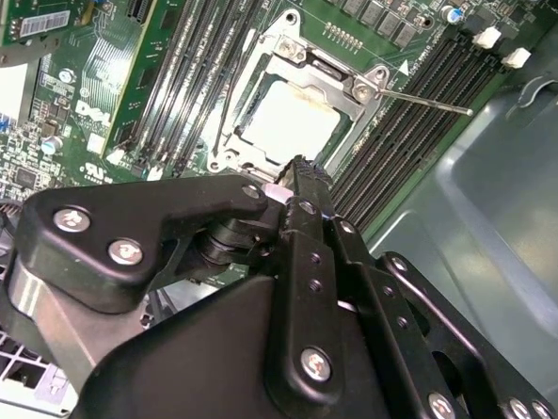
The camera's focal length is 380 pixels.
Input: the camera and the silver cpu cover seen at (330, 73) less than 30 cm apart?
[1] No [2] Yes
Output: [2] Yes
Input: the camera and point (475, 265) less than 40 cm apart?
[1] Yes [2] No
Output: [1] Yes
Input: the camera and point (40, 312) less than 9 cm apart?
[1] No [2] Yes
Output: [2] Yes
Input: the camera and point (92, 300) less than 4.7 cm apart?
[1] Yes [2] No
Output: [2] No
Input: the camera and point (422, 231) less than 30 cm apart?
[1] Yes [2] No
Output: [1] Yes
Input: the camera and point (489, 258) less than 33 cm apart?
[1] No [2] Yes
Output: [2] Yes
